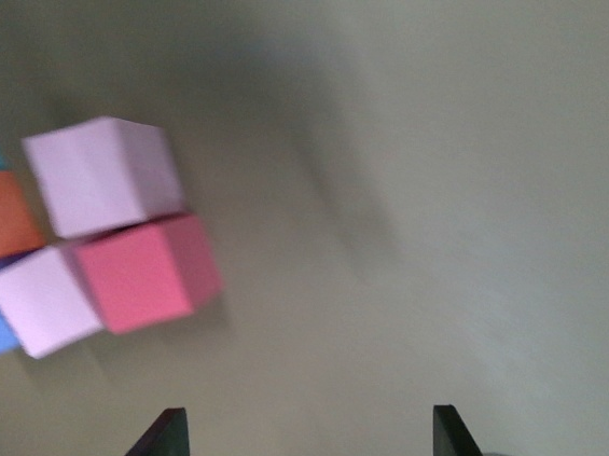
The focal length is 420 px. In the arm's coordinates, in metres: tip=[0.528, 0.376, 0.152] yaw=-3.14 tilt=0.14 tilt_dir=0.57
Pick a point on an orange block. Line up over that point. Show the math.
Orange block: at (16, 234)
Spot straight below the gripper: (347, 300)
Error right in the picture ≈ -0.242 m
Error up in the picture ≈ 0.052 m
Picture right, in the arm's axes = (cos(yaw), sin(yaw)) = (cos(-3.14), sin(-3.14)) = (-1.000, -0.002)
Picture up, in the arm's axes = (-sin(yaw), cos(yaw)) = (0.002, -1.000)
Move = error right * picture right + error up * picture up = -0.242 * (-1.000, -0.002) + 0.052 * (0.002, -1.000) = (0.242, -0.052) m
New position = tip + move = (0.528, 0.376) + (0.242, -0.052) = (0.770, 0.324) m
Distance to move = sqrt(0.242^2 + (-0.052)^2) = 0.248 m
Lined up before the move (within 0.02 m)? 0.248 >= 0.02, so no
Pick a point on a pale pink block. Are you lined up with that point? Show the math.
Pale pink block: at (40, 295)
Spot straight below the gripper: (347, 300)
Error right in the picture ≈ -0.192 m
Error up in the picture ≈ 0.018 m
Picture right, in the arm's axes = (cos(yaw), sin(yaw)) = (cos(-3.14), sin(-3.14)) = (-1.000, -0.002)
Picture up, in the arm's axes = (-sin(yaw), cos(yaw)) = (0.002, -1.000)
Move = error right * picture right + error up * picture up = -0.192 * (-1.000, -0.002) + 0.018 * (0.002, -1.000) = (0.192, -0.018) m
New position = tip + move = (0.528, 0.376) + (0.192, -0.018) = (0.720, 0.358) m
Distance to move = sqrt(0.192^2 + (-0.018)^2) = 0.193 m
Lined up (within 0.02 m)? 0.193 >= 0.02, so no
